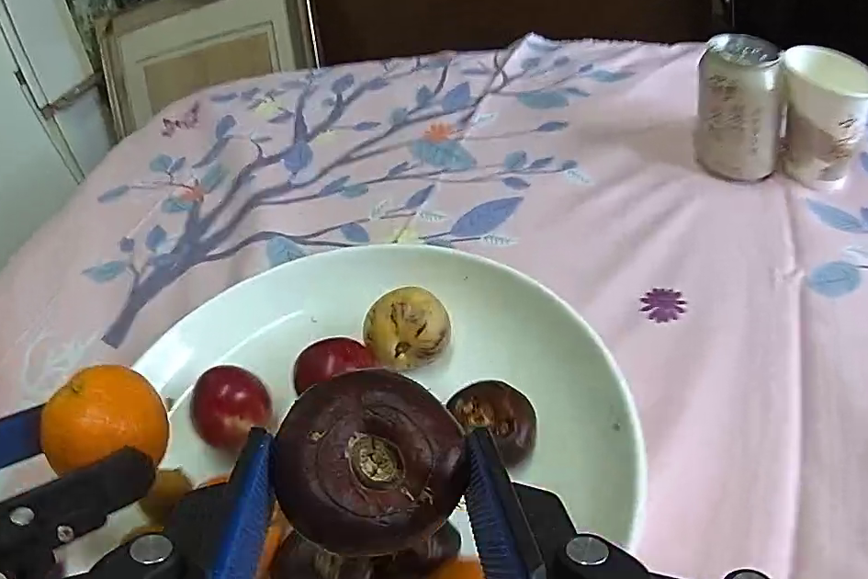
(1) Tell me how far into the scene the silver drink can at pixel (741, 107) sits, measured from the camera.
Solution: That's 29.6 cm.
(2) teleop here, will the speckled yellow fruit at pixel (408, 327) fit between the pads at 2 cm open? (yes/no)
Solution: no
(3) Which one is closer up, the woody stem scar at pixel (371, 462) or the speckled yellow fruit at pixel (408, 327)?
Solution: Looks like the woody stem scar.
